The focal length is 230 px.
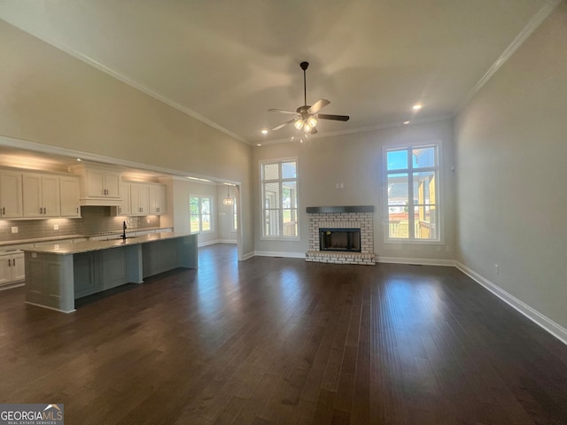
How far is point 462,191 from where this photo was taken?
189 inches

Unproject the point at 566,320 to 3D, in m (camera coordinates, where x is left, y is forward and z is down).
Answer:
(-2.79, 2.28, 1.07)

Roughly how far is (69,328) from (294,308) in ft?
9.06

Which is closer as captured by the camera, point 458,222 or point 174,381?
point 174,381

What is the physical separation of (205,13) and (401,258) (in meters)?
6.01

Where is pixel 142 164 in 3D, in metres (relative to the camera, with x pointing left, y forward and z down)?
(2.43, 3.97, -0.83)

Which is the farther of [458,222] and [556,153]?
[458,222]

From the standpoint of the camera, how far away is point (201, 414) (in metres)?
1.54

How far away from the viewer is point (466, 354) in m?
2.13

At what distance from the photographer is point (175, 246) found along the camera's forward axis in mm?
5684

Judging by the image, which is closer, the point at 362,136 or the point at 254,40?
the point at 254,40

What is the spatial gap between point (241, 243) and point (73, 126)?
14.0ft

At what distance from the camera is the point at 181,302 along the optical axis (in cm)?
350

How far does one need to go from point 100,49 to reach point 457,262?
293 inches

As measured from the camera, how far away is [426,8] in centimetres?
240

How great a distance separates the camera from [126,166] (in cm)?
377

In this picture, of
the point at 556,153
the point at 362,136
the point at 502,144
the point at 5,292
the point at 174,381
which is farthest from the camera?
the point at 362,136

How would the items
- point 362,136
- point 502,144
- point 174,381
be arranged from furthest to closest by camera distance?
point 362,136 → point 502,144 → point 174,381

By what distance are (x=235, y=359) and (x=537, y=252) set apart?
3.55 m

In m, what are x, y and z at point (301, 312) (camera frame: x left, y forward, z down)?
(-0.24, 3.08, 1.34)

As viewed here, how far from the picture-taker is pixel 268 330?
8.65 feet

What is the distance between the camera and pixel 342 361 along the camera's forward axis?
2.07 metres

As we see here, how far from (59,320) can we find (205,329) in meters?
1.98
